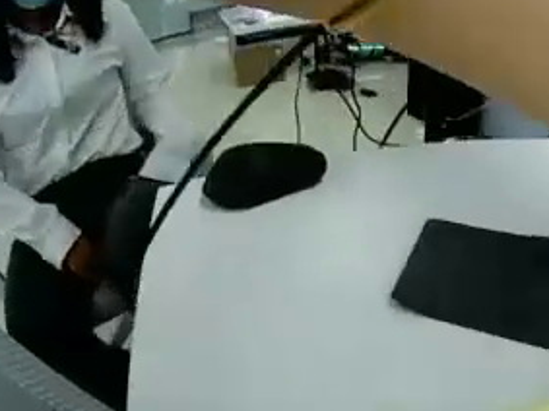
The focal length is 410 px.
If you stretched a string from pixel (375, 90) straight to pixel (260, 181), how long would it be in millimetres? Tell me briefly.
As the crow flies, pixel (375, 90) to pixel (260, 181) is 3304 millimeters.
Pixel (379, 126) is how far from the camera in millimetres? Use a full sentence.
The distance from the camera to pixel (379, 126) comes out to 2632 millimeters.
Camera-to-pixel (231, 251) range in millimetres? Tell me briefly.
The scene depth at pixel (231, 251) is 274 millimeters.
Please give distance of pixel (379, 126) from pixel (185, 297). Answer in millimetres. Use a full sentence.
A straight line from pixel (379, 126) to pixel (185, 297) would be 2568 millimeters long.
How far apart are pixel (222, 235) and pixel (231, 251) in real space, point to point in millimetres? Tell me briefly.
Pixel (222, 235) and pixel (231, 251) sit about 21 millimeters from each other.
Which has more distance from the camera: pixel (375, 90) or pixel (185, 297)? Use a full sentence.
Comparing how far pixel (185, 297) and pixel (375, 90) are from the camera, the farther is pixel (375, 90).
